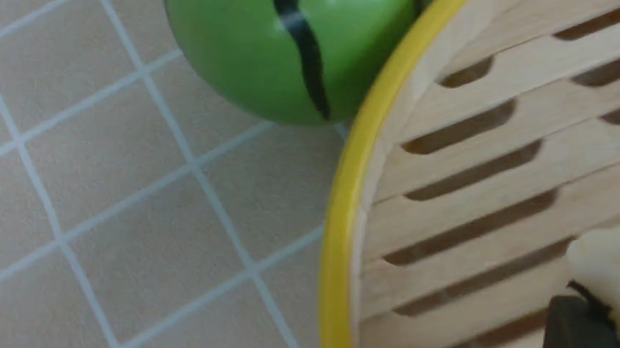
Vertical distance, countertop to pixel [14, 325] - 0.0 inches
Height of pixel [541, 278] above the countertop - 1.7 inches
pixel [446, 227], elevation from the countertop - 1.5 inches
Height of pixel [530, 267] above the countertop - 1.6 inches
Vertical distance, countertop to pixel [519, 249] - 1.6 inches
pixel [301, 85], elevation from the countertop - 2.1 inches
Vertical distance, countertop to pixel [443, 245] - 1.5 inches
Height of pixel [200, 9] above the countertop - 2.6 inches
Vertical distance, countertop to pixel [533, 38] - 1.6 inches
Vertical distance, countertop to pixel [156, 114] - 0.0 inches
